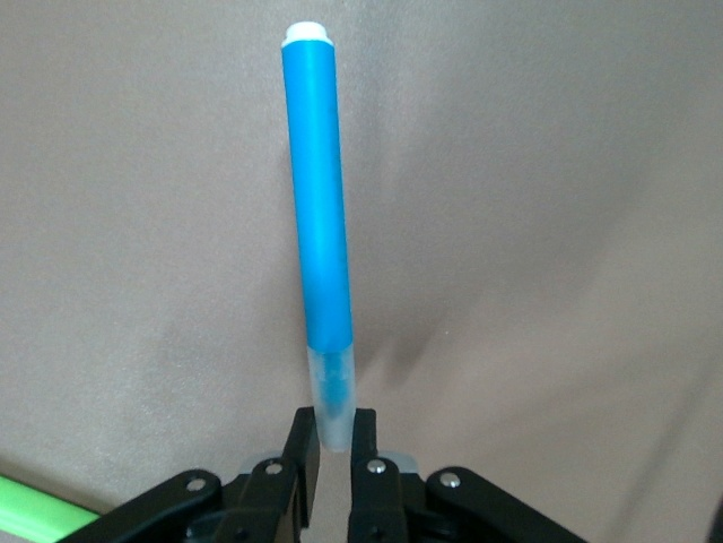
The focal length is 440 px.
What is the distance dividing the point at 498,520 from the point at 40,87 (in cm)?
20.8

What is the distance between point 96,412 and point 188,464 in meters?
0.04

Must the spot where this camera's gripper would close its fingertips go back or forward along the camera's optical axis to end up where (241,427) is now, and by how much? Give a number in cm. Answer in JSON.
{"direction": "forward", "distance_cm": 2.3}

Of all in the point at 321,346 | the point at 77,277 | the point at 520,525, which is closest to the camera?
the point at 520,525

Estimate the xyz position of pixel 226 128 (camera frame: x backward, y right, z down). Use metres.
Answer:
(-0.172, -0.054, -0.057)

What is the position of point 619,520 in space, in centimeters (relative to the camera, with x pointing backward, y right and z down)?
(-21.3, 12.6, 12.2)

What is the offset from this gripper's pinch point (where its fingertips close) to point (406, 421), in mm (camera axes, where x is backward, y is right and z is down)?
(-31, 30, 6)

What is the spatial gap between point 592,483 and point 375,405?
11.5cm

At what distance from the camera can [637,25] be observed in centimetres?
18.6

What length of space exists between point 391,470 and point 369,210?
10.3 centimetres

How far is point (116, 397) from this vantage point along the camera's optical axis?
0.18 meters

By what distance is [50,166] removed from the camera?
167mm

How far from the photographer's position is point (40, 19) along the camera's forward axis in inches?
6.34

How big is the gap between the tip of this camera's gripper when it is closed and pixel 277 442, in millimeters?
40

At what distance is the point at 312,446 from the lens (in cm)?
14.1

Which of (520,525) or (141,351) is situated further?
(141,351)

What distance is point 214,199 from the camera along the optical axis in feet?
0.57

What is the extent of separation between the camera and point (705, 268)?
7.96 inches

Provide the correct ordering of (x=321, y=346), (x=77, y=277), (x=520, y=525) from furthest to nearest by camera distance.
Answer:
1. (x=77, y=277)
2. (x=321, y=346)
3. (x=520, y=525)

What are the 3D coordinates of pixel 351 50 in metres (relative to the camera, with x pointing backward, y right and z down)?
(-0.174, -0.005, -0.089)

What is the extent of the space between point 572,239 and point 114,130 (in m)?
0.20

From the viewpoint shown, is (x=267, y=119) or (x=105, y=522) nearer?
(x=105, y=522)

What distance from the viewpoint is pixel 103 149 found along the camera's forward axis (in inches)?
6.63

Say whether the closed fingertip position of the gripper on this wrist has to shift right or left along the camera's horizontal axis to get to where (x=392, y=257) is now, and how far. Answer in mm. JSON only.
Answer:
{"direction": "right", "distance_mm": 23}

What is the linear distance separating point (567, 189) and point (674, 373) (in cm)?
10.5

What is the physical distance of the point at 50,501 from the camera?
175mm

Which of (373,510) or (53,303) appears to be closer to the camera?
(373,510)
